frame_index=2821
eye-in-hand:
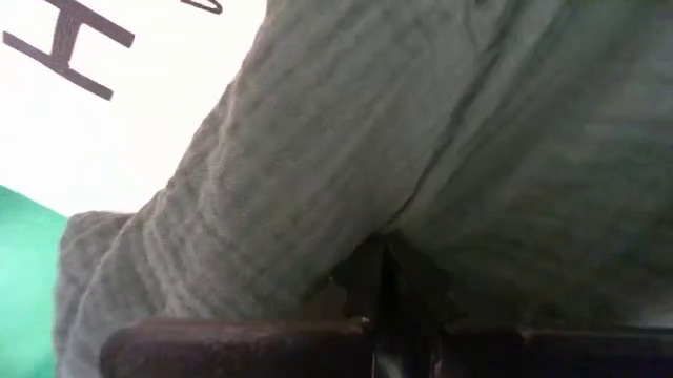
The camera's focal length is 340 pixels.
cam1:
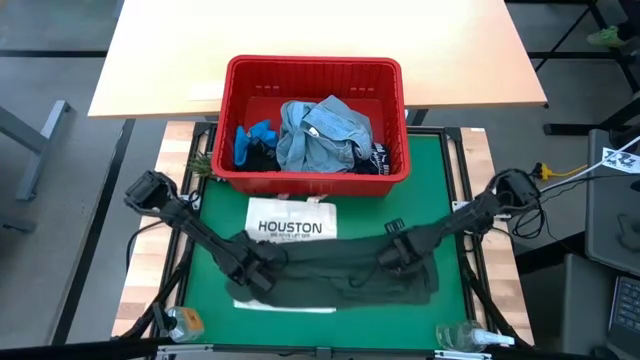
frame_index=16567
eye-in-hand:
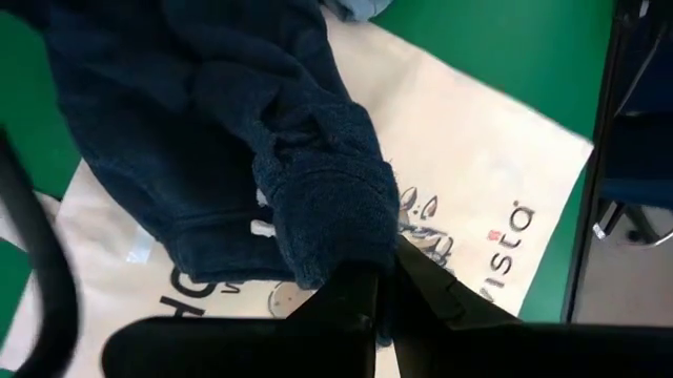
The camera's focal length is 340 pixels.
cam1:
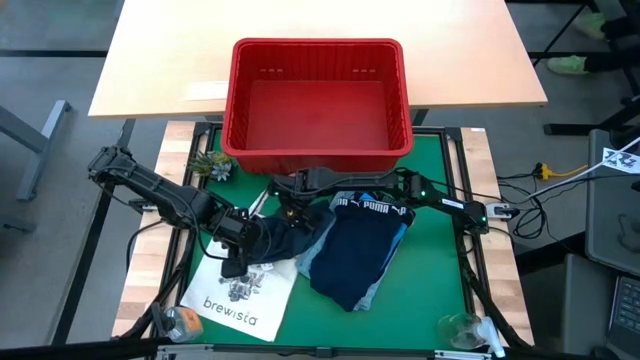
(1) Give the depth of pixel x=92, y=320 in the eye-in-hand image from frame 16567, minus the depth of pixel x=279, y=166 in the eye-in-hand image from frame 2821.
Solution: 0.134 m
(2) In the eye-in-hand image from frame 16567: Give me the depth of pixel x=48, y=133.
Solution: About 0.208 m
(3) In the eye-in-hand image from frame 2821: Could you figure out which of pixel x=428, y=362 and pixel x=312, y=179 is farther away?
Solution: Pixel x=312, y=179
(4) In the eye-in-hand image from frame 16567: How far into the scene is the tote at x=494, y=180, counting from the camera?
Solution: About 0.280 m
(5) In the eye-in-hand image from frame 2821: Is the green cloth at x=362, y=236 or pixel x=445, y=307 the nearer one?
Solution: Pixel x=445, y=307
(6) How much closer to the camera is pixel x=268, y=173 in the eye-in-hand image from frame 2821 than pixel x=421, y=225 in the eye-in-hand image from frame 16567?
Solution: 0.180 m
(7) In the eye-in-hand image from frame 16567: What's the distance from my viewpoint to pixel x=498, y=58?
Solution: About 0.268 m
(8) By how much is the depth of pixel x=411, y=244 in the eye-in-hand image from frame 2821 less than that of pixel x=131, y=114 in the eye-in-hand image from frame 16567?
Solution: 0.090 m
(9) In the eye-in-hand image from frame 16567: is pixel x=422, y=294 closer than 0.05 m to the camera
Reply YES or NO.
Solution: NO
